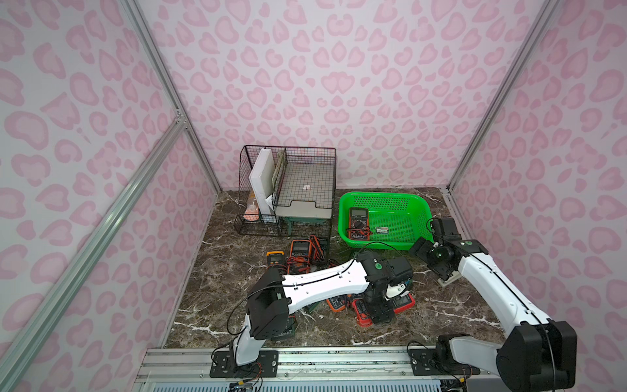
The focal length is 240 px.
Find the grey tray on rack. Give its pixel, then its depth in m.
(301, 186), 1.081 m
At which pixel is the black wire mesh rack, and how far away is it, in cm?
(284, 190), 106.4 cm
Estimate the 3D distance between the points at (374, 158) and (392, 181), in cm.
18.5
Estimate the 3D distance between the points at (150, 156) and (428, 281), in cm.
105.5
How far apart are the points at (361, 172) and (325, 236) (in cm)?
38.5
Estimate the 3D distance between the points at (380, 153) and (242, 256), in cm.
75.8
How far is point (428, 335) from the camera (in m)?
0.802
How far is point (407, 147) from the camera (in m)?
1.094
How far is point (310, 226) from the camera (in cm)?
108.9
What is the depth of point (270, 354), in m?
0.759
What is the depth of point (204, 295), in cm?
89.7
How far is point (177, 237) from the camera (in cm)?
95.8
